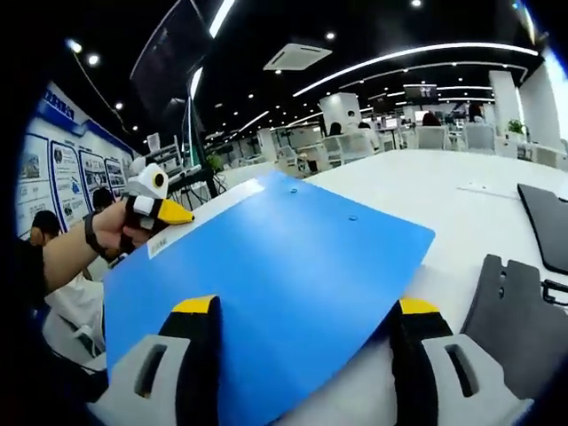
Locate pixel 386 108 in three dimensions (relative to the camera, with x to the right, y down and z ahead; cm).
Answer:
(151.2, -193.9, 276.4)

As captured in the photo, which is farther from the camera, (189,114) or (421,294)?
(189,114)

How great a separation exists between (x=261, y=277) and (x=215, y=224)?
92 millimetres

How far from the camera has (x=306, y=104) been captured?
5041mm

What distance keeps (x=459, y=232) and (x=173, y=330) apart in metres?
0.273

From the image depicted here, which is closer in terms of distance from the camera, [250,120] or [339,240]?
[339,240]

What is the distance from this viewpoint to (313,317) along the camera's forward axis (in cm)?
9.2

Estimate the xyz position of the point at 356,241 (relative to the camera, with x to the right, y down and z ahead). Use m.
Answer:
(0.039, 0.019, 0.134)

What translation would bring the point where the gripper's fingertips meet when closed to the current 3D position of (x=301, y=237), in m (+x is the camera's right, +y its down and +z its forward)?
(-0.013, -0.038, 0.019)

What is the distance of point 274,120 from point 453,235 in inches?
231.84

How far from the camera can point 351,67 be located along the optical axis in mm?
3283

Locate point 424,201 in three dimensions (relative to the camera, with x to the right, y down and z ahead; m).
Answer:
(0.198, -0.023, 0.260)

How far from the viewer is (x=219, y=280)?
0.121 m

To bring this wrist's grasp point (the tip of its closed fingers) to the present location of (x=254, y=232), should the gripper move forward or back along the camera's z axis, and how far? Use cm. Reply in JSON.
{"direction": "forward", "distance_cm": 3.3}

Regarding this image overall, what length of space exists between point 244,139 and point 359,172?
5.619 m

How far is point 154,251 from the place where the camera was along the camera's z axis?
6.09 inches

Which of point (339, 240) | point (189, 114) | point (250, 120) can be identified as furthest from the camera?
point (250, 120)

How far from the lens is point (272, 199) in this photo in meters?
0.203

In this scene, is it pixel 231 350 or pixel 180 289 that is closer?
pixel 231 350

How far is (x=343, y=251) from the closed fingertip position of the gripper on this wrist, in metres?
0.035

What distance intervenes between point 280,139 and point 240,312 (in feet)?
18.542

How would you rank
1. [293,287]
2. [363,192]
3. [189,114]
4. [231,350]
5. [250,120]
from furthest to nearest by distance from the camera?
[250,120]
[189,114]
[363,192]
[293,287]
[231,350]

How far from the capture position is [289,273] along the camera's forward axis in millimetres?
119

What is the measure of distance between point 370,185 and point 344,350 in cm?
37.9

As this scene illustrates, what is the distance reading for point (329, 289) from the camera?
0.344 feet

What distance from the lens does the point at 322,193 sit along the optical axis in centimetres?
19.6

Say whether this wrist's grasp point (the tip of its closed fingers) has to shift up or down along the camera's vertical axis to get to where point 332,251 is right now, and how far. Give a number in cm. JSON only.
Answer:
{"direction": "up", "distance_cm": 3.0}
